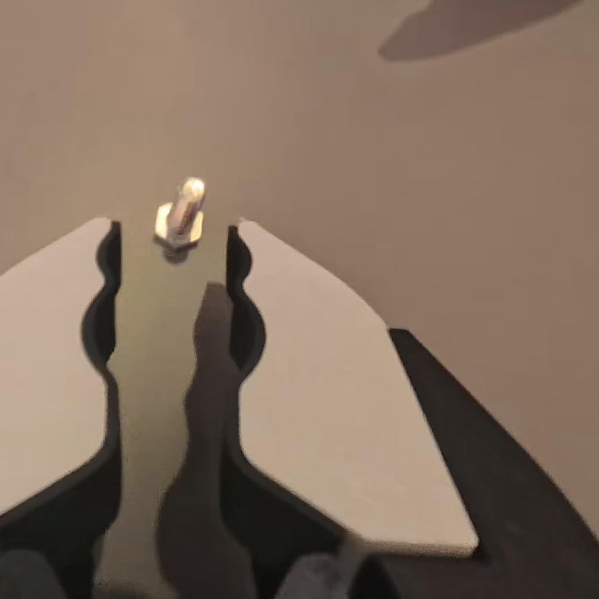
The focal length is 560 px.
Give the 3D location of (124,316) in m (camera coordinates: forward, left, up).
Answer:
(0.155, 0.052, -0.004)

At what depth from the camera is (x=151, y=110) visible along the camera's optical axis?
172 mm

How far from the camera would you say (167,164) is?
0.170m

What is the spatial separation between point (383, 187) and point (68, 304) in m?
0.128

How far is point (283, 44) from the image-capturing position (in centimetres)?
19.5

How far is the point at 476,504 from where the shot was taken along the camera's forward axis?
0.246 feet

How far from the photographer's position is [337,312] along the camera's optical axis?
10.2 centimetres

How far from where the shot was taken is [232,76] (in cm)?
18.5

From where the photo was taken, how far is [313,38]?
19.9cm

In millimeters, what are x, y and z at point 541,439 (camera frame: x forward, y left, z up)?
(190, -68, -40)

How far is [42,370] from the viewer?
78 mm

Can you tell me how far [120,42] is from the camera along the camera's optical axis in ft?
0.571

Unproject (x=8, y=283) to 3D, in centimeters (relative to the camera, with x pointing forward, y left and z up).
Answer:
(9.3, 5.3, 0.3)
